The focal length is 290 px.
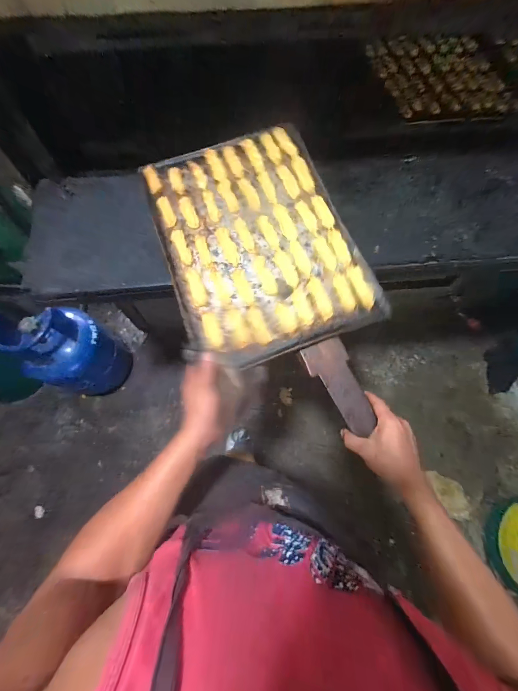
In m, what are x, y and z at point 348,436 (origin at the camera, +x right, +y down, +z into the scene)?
(0.139, 0.140, 0.454)

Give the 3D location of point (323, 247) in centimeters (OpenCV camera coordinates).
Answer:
(11.8, -18.1, 52.1)

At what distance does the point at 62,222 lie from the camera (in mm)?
580

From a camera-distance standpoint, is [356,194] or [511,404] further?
[511,404]

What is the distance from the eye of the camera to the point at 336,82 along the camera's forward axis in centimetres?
82.1

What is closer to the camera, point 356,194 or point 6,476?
point 356,194

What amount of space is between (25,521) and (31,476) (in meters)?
0.168

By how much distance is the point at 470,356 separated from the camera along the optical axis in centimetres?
137.6

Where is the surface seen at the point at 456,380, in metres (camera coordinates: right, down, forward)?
(0.905, 0.157, 1.343)

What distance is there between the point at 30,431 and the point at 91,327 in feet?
2.097

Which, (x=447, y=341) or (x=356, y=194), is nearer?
(x=356, y=194)

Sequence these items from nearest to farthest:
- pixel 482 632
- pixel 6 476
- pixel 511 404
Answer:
pixel 482 632, pixel 6 476, pixel 511 404

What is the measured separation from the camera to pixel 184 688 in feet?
0.495

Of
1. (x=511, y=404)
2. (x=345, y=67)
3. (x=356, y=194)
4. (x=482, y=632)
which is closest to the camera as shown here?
(x=482, y=632)

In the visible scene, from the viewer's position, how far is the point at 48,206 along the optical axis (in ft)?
1.809

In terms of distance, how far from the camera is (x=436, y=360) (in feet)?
4.487

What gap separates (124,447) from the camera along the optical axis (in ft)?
4.315

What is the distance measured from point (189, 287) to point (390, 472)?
41.7cm

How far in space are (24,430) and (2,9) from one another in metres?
1.418

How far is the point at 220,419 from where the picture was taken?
0.421 m

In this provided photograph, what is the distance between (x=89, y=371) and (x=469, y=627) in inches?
48.21

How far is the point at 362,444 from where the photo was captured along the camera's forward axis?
0.432 metres

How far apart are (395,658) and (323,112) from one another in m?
1.150
